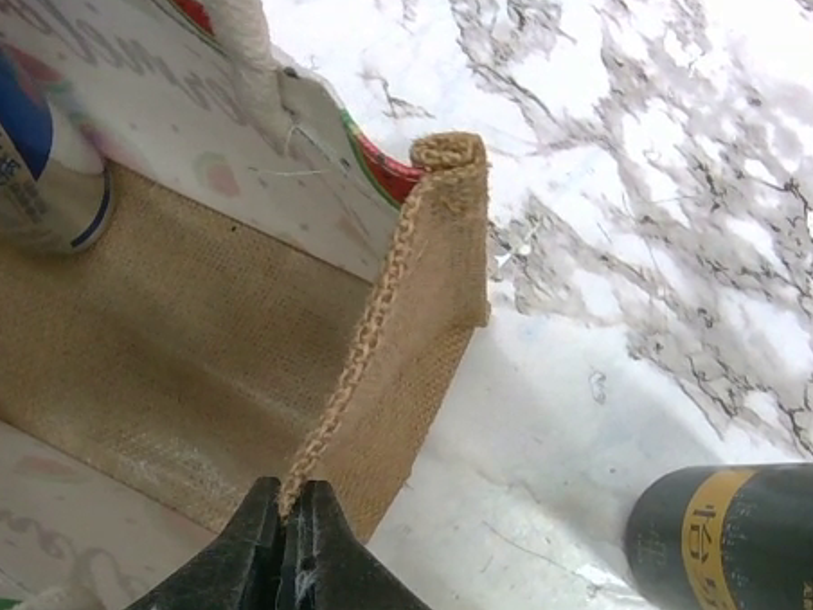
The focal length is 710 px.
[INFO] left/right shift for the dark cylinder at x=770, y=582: 11 cm to the right
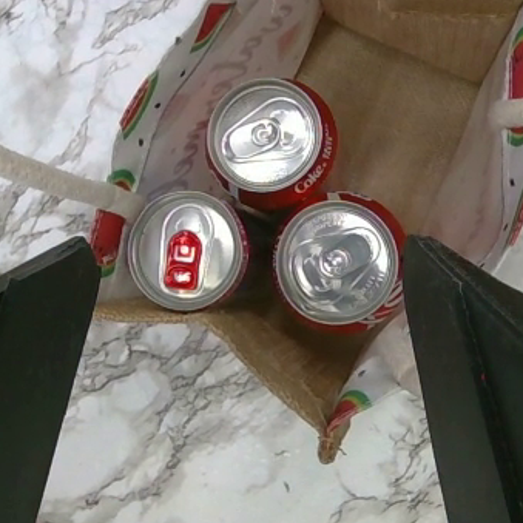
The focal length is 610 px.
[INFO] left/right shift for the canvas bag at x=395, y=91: 8 cm to the right
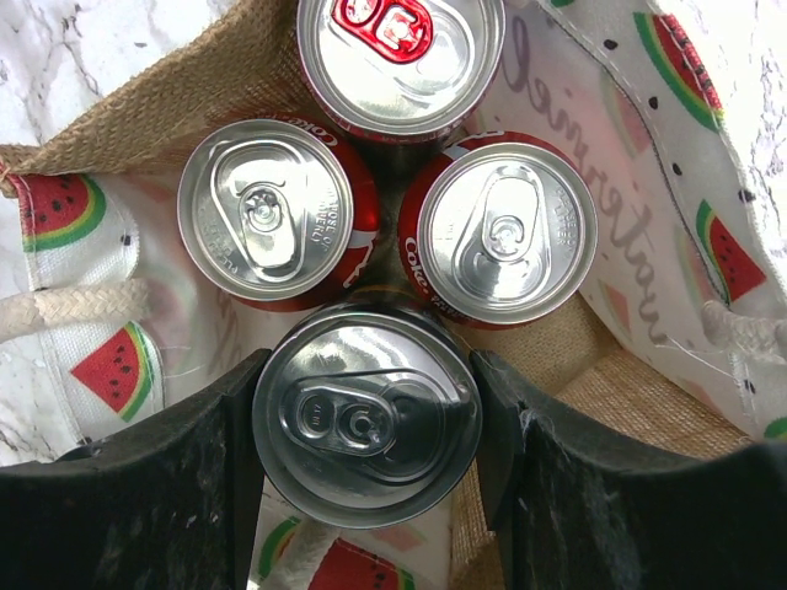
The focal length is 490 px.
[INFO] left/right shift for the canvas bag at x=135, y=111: 6 cm to the left
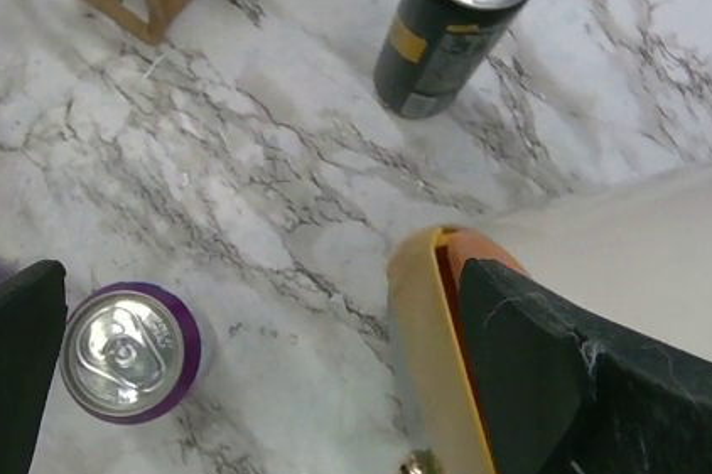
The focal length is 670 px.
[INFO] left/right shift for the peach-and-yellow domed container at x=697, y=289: 12 cm to the right
